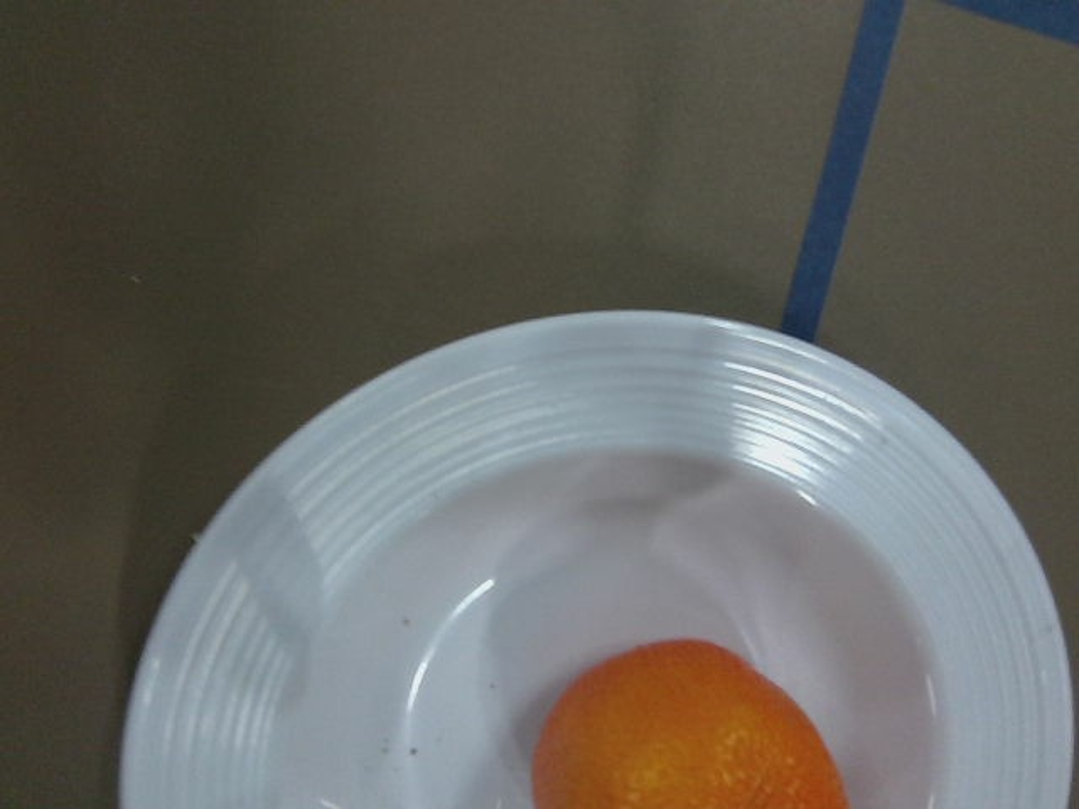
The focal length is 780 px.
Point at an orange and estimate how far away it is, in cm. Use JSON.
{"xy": [671, 725], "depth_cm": 16.6}
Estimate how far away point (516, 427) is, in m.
0.16
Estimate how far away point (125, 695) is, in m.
0.19
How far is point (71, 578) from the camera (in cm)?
19.0
